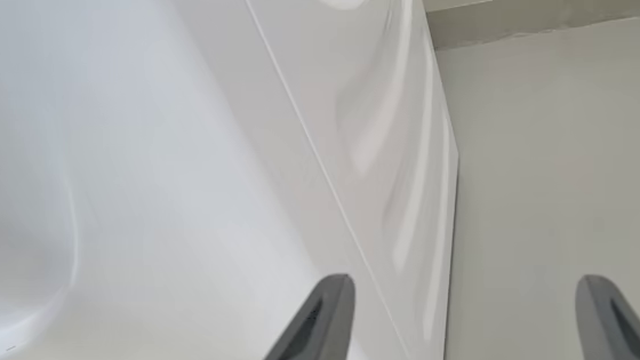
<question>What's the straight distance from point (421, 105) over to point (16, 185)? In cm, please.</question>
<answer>33.2 centimeters</answer>
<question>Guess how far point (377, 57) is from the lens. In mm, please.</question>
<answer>408 millimeters</answer>
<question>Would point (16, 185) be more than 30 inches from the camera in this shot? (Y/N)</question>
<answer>N</answer>
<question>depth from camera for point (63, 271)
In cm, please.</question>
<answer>33.1 centimeters</answer>
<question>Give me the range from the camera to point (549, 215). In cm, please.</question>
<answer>59.4 centimeters</answer>
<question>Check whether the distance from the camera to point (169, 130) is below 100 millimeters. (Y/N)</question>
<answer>N</answer>
